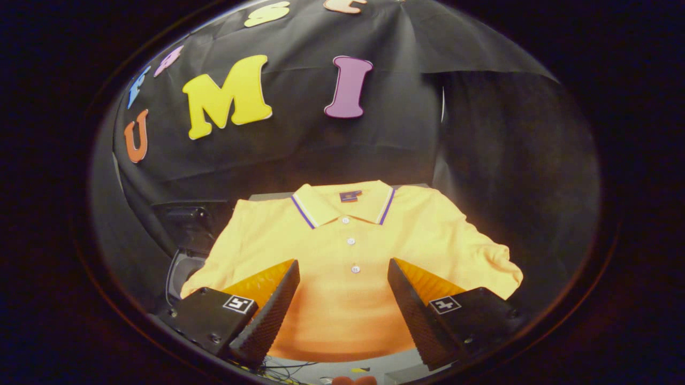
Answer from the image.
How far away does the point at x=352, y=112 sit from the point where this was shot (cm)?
Around 53 centimetres.
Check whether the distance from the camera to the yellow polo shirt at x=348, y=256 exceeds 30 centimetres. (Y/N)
N.
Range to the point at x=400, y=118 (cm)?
Around 54 centimetres.
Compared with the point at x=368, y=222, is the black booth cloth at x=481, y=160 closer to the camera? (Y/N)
N.
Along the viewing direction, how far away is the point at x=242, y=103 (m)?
Around 0.42 metres.
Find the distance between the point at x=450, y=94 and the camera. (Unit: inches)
Around 17 inches.
